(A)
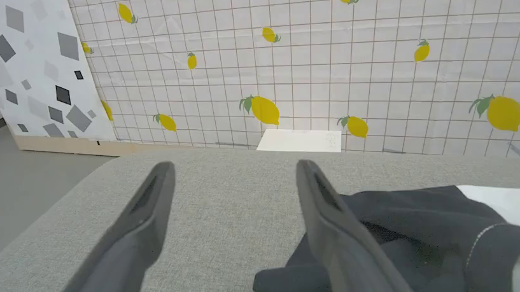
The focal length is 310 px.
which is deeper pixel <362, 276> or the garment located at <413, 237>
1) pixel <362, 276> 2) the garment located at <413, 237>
2
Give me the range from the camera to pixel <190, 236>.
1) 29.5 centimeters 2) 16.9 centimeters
1
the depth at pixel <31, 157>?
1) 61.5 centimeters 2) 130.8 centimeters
2
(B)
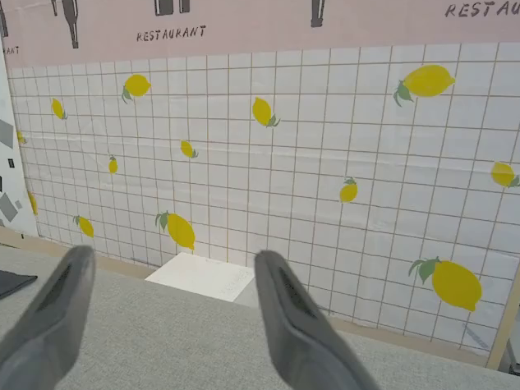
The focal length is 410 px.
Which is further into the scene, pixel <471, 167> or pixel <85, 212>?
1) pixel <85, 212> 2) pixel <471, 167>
1
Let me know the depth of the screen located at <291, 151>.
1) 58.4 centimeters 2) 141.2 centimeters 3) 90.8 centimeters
3
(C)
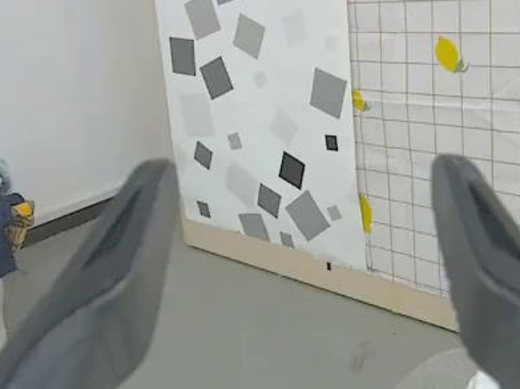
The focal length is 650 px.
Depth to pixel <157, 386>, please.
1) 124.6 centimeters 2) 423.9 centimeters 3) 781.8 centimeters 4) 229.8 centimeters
1
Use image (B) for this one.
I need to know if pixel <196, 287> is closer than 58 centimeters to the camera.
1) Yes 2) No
2
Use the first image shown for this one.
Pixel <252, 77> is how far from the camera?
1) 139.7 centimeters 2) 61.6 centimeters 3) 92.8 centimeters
3
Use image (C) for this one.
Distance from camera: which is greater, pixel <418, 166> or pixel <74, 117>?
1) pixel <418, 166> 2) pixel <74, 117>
2
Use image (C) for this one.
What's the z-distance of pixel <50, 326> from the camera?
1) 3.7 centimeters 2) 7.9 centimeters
2
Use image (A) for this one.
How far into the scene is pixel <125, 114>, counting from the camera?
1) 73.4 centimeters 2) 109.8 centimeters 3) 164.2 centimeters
2
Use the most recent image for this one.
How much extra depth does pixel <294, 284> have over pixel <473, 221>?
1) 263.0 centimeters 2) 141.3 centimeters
2
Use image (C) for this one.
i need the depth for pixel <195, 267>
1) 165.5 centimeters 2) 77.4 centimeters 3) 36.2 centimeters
1
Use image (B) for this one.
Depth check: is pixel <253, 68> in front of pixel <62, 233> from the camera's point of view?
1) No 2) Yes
2
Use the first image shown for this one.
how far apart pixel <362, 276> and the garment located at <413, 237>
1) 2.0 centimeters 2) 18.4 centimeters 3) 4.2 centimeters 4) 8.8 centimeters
2
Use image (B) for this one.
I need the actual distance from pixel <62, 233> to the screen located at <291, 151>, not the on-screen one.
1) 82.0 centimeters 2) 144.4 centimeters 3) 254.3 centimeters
1
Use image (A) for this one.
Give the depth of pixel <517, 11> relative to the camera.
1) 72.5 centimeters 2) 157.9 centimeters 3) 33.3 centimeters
1
